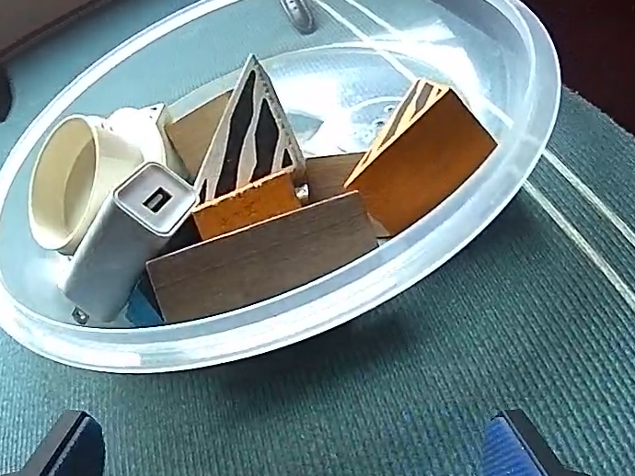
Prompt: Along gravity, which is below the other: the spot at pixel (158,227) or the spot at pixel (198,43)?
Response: The spot at pixel (198,43).

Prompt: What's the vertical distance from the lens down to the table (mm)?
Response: Approx. 129 mm.

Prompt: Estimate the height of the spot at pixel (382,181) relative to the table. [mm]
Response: Approx. 24 mm.

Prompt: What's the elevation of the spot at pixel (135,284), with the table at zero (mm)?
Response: Approx. 26 mm.

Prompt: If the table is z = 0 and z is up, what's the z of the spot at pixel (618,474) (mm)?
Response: Approx. 0 mm.

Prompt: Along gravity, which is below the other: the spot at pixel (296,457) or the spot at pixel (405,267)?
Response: The spot at pixel (296,457).

